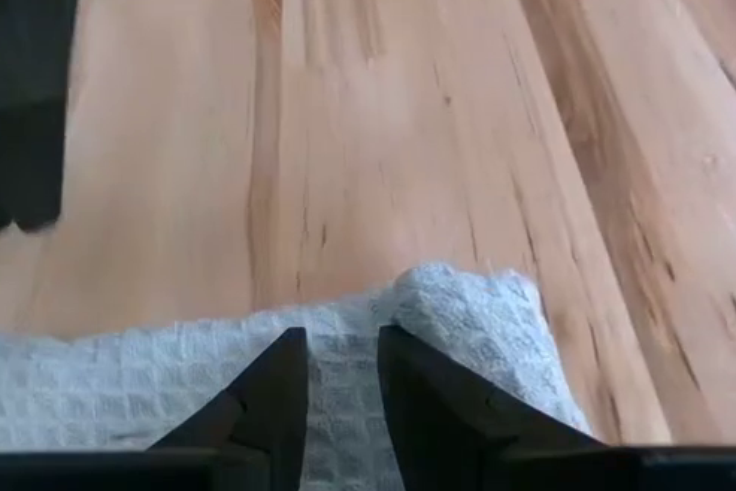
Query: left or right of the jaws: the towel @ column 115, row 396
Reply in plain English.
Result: Left.
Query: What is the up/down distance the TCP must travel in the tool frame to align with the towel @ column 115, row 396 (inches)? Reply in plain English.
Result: I'd say 0.6 in down.
